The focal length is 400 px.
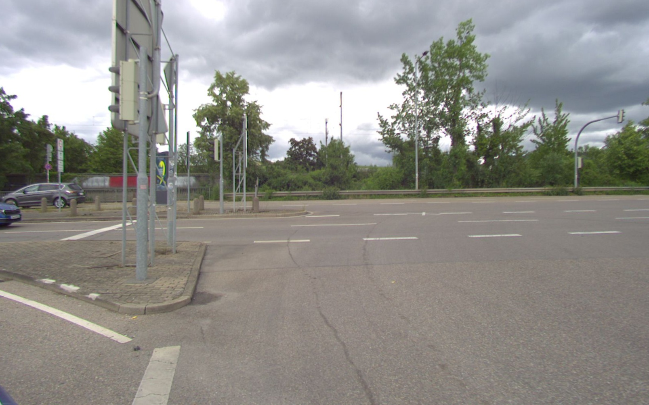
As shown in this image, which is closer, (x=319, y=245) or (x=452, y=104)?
(x=319, y=245)

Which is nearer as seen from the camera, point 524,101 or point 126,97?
point 126,97

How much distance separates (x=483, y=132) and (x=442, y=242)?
29470 mm

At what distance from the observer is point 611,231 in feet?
36.6

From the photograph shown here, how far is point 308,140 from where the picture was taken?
50.5 m

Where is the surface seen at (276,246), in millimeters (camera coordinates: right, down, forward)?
(-1133, 995, 9392)

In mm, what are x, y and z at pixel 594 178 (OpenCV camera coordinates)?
(24522, -2178, 37628)

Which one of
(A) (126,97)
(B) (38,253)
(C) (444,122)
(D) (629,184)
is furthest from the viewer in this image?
(D) (629,184)

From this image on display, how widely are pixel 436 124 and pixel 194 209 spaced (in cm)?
2440

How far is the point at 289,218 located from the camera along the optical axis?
15531 mm

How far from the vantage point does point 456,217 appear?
1525cm

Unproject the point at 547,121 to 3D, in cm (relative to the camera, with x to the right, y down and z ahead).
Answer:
(2096, -743, 3849)

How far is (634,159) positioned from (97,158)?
56961 millimetres

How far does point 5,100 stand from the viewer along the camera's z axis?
96.9ft

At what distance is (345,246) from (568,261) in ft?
14.0

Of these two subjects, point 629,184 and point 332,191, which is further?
point 629,184

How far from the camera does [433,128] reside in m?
35.2

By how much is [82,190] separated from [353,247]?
74.5ft

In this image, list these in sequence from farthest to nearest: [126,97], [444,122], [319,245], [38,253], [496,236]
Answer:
[444,122] → [496,236] → [319,245] → [38,253] → [126,97]

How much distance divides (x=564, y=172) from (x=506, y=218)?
26.6m

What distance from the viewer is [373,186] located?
3343cm

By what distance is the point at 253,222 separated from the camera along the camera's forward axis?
14172 millimetres

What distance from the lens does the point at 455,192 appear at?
33691 mm
